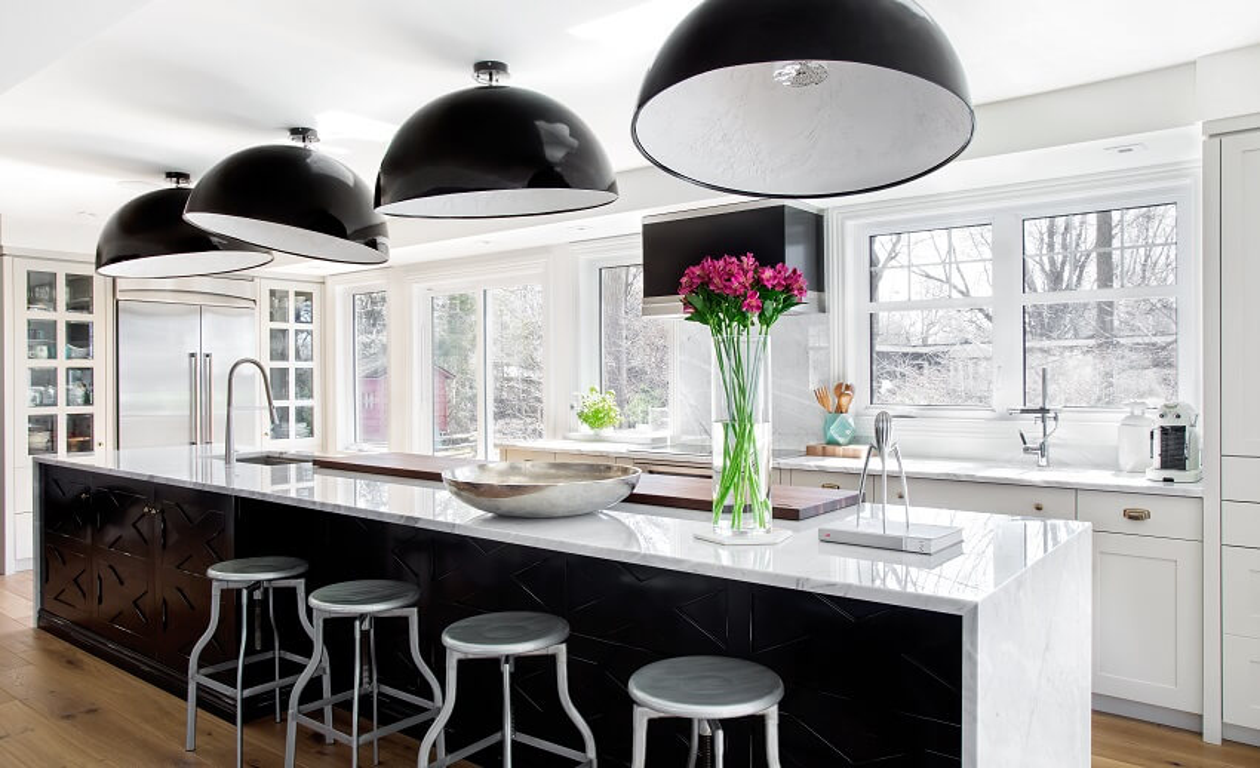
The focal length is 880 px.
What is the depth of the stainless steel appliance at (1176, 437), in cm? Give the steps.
Opposite edges: (1174, 402), (1174, 483)
Actual size ≈ 29.9 cm
Size in the image = 483 − 402 = 81 px
Depth = focal length × actual size ÷ size in the image = 880 × 29.9 ÷ 81 = 324.8 cm
